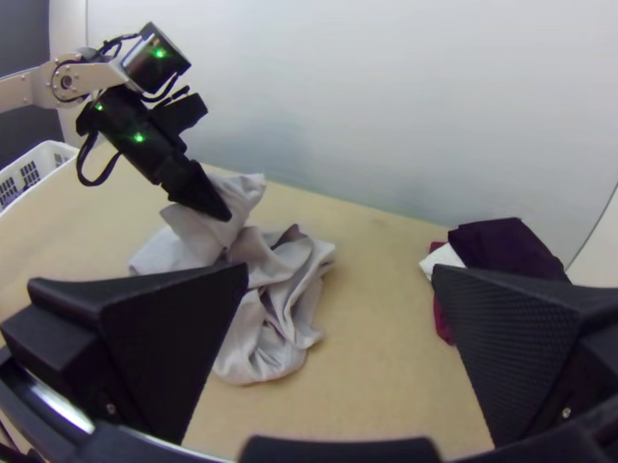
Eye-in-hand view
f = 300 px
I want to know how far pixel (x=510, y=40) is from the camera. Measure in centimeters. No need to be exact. 39
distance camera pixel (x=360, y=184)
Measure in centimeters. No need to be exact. 73
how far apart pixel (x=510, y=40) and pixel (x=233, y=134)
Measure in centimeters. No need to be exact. 73
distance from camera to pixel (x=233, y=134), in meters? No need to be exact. 0.77
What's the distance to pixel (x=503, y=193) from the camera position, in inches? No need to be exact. 23
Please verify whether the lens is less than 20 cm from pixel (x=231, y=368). No
